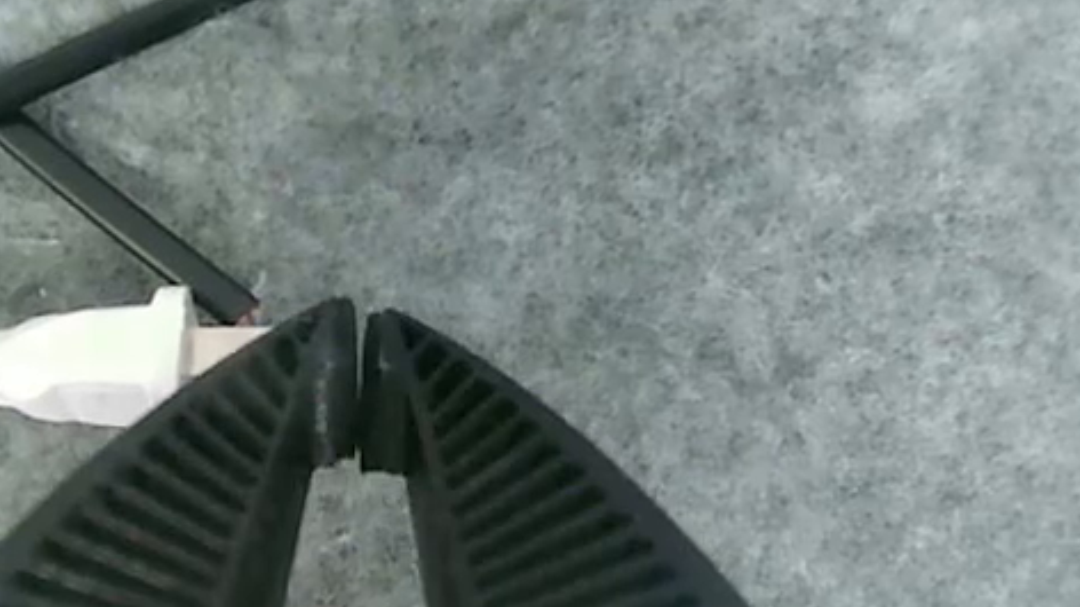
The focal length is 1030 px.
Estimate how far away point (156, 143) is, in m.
0.142
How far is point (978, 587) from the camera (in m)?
0.149
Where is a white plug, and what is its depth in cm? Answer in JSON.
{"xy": [30, 365], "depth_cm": 12.3}
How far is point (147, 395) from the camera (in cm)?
12.1
